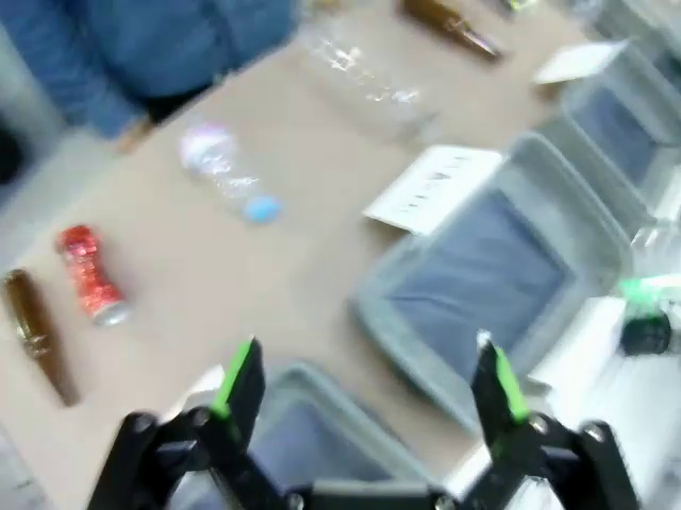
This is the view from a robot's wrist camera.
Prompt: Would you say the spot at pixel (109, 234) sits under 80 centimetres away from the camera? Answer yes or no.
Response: Yes.

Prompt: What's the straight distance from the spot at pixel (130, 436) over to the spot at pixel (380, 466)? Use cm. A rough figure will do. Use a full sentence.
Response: Between the spot at pixel (130, 436) and the spot at pixel (380, 466), the distance is 37 centimetres.

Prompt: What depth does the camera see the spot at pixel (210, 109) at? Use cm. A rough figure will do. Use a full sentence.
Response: The spot at pixel (210, 109) sits 49 centimetres from the camera.

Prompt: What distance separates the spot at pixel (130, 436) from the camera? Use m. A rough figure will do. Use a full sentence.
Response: The camera sees the spot at pixel (130, 436) at a depth of 0.08 metres.

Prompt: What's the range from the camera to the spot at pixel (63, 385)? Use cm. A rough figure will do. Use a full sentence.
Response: The spot at pixel (63, 385) appears at a camera distance of 37 centimetres.

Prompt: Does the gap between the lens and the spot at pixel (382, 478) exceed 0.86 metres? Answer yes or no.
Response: No.

